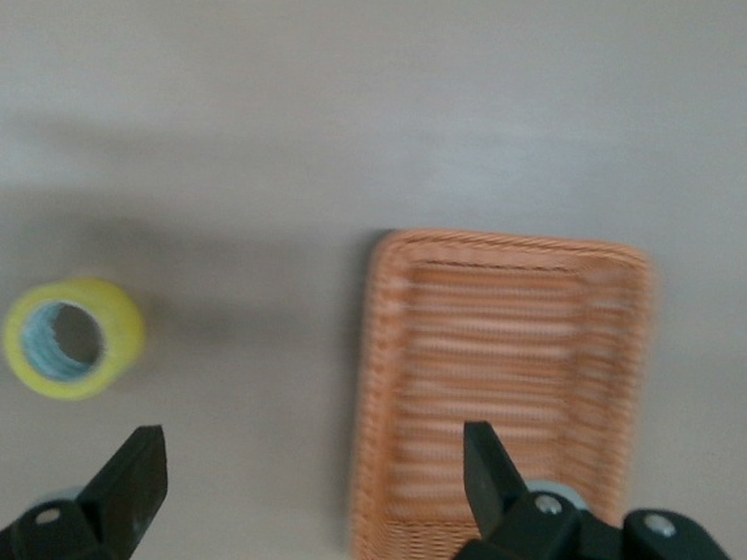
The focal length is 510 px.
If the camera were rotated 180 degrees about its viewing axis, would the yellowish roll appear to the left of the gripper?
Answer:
No.
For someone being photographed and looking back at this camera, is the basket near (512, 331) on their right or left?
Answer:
Left.
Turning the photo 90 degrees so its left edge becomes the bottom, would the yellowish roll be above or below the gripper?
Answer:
Below.
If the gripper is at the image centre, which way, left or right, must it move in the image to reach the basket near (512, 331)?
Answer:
Right.
